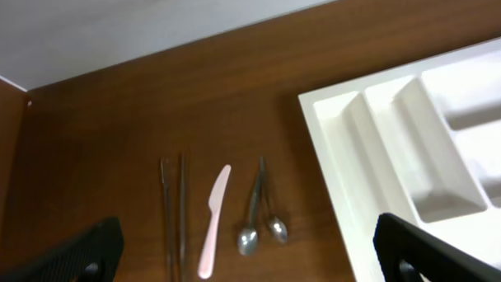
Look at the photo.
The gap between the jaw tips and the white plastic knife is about 35.7 centimetres.
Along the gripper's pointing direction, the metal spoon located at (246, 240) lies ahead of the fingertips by 22.0 centimetres.
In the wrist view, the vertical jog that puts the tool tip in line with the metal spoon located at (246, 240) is 24.8 centimetres down.
